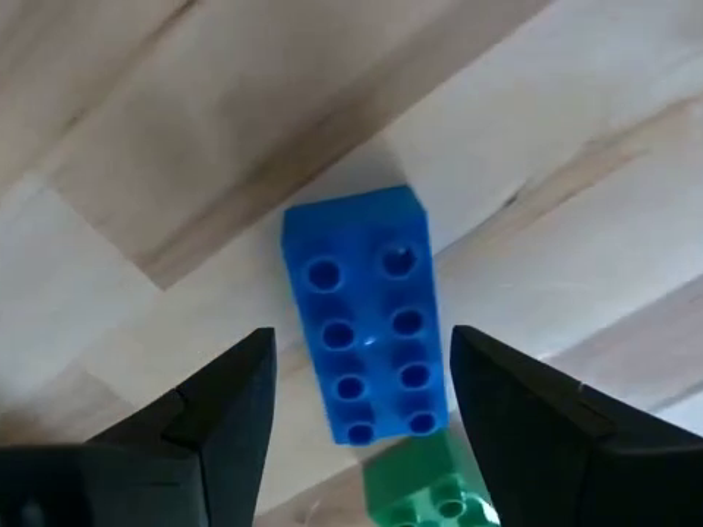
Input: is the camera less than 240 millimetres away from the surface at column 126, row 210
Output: Yes.
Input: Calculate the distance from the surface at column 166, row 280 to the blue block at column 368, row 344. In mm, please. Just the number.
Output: 55
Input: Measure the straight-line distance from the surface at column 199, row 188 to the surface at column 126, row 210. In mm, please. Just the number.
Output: 19
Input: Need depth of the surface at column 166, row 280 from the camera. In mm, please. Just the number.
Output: 121
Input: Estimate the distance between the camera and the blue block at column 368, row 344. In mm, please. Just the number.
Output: 111
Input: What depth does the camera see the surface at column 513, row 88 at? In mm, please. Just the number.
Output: 107
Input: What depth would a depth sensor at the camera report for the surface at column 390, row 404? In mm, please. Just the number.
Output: 120
